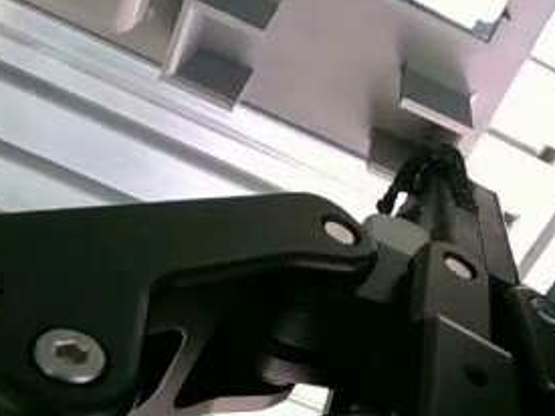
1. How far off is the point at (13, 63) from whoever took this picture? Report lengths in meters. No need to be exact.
0.40 m
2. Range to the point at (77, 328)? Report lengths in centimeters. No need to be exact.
8 cm
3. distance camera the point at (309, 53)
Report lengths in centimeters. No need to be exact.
36 cm
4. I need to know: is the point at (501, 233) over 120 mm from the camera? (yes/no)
yes
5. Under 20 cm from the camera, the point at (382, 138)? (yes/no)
no
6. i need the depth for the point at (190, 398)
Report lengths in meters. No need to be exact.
0.11 m
